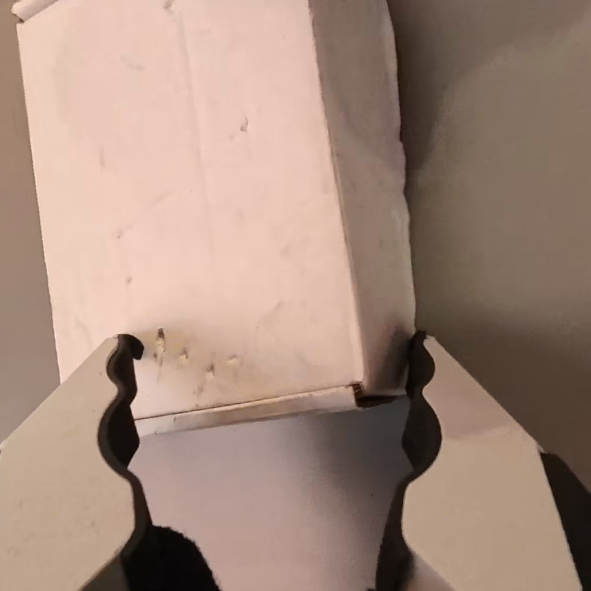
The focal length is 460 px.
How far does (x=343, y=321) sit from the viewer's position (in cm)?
11.6

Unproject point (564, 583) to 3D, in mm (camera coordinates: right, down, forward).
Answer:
(38, 41, 61)

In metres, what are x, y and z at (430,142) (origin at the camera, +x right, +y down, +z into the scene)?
(0.044, -0.048, 0.170)

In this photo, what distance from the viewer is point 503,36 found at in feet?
0.547

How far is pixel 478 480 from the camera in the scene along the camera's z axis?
0.079m

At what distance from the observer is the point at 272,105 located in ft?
0.439

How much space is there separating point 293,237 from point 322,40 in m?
0.051

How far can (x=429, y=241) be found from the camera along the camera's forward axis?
16.4 centimetres

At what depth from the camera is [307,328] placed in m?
0.120

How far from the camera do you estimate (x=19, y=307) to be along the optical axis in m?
0.240

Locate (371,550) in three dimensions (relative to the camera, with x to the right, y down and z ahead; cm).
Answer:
(2.7, 9.0, 15.1)

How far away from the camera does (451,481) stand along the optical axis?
78 millimetres

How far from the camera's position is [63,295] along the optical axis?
15.9cm
